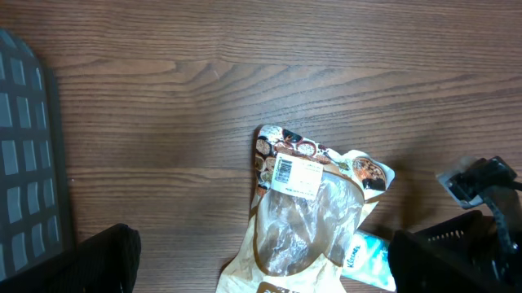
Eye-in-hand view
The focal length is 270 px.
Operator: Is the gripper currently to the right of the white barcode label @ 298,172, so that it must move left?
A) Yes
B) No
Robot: B
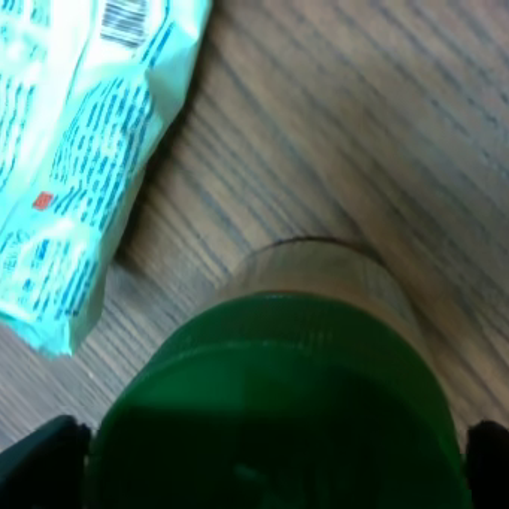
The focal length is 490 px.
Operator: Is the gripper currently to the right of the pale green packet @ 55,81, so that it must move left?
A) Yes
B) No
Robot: A
